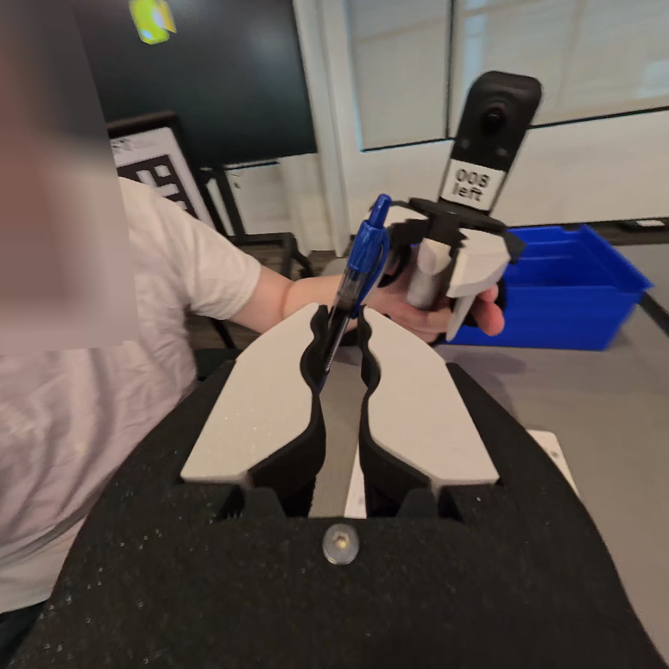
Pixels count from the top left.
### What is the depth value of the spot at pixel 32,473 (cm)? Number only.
28.6

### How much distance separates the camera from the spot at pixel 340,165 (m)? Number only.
2.678

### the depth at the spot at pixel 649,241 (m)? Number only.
2.094

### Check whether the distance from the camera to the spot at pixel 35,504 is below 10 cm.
no

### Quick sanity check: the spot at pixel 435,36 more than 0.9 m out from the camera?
yes

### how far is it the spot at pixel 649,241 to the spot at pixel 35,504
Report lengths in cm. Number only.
323.7

